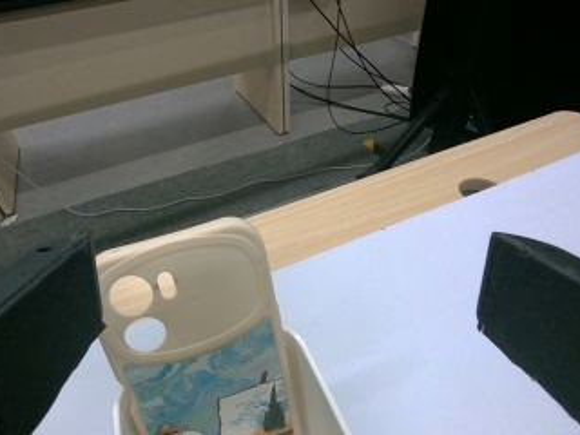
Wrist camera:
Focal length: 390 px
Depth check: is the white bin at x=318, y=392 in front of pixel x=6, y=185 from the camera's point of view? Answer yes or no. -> Yes.
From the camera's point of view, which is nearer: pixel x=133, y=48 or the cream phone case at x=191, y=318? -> The cream phone case at x=191, y=318.
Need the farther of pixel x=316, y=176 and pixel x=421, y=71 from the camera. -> Pixel x=316, y=176.
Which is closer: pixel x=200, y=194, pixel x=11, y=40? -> Pixel x=11, y=40.
